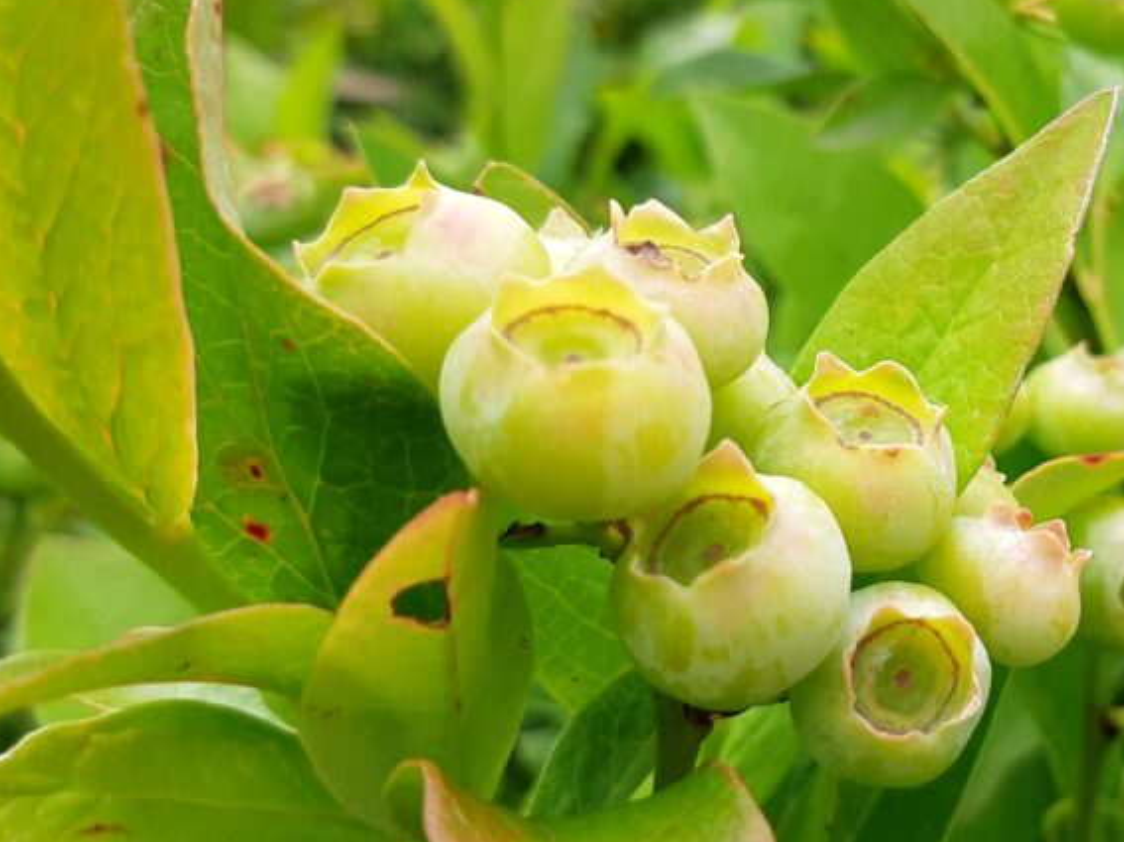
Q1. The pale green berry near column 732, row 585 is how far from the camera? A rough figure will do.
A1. approx. 11 cm

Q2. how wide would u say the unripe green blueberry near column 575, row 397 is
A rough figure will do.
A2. approx. 1 cm

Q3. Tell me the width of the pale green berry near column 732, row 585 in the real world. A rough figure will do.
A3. approx. 1 cm

